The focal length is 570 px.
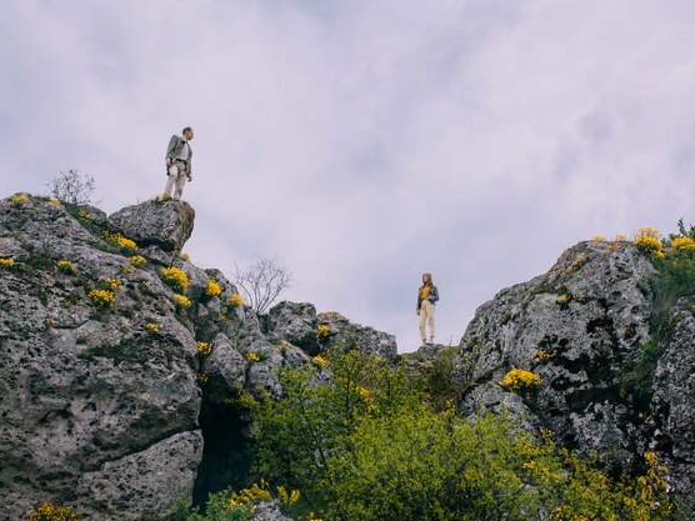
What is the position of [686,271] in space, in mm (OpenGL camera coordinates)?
(11582, -386, -19329)

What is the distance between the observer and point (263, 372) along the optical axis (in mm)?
22499

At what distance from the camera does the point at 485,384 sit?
814 inches

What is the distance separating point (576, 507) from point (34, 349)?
611 inches

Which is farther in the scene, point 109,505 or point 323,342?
point 323,342

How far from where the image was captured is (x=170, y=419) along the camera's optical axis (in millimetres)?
18171

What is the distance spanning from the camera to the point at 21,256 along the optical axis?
19.8 m

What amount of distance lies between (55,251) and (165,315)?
15.5ft

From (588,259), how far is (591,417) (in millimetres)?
7434

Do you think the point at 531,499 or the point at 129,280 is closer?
the point at 531,499

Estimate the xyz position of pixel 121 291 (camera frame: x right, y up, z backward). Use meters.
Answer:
(-8.13, -1.13, -20.41)

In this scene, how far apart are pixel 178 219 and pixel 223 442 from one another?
10.3 m

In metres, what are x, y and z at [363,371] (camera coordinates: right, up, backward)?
(0.62, -4.40, -22.41)

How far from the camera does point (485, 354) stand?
76.4 ft

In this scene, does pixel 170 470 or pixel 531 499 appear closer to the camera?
pixel 531 499

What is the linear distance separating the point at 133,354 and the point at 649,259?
19.1 m

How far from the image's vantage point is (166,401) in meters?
18.3

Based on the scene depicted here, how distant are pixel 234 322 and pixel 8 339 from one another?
10021 mm

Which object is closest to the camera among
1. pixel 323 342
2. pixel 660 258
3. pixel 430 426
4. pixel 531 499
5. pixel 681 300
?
pixel 531 499

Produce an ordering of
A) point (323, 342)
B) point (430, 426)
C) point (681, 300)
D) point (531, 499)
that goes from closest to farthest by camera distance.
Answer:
point (531, 499) < point (430, 426) < point (681, 300) < point (323, 342)

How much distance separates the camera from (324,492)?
16.5m

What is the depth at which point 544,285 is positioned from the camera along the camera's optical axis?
23907 mm

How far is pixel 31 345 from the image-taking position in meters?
17.2
